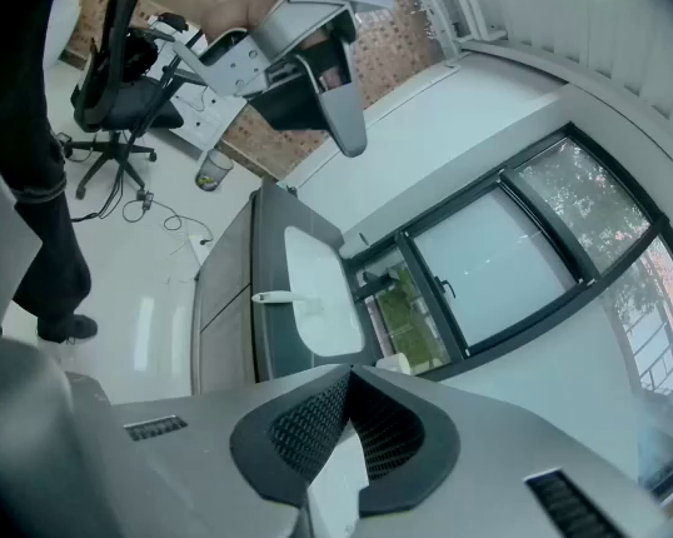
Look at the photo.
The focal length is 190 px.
Of the spot at 205,198 and the spot at 393,292, which lies nearer to the camera? -> the spot at 393,292
What's the depth to the spot at 208,197? -> 2.66 meters
Is it the spot at 526,222 or the spot at 262,355 that's closer to the camera? -> the spot at 262,355
In three-dimensional space, how far apart are the spot at 262,355 and the spot at 305,320? -> 0.24 meters
farther from camera: the spot at 325,174 than the spot at 305,320? Yes or no? -> yes
